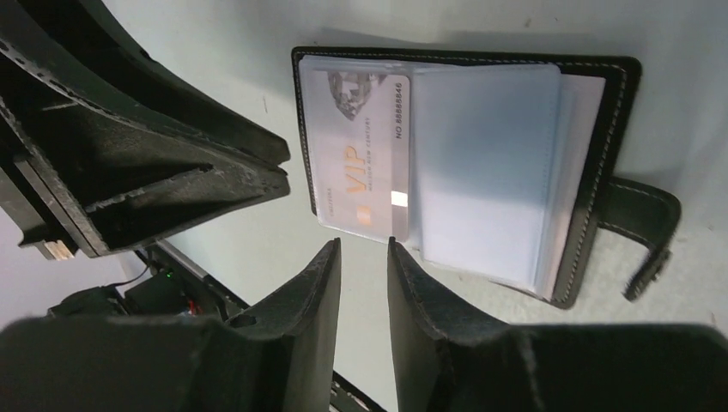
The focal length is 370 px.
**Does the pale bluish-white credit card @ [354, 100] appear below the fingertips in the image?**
no

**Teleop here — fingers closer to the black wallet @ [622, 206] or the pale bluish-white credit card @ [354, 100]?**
pale bluish-white credit card

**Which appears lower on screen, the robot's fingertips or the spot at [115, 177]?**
the robot's fingertips

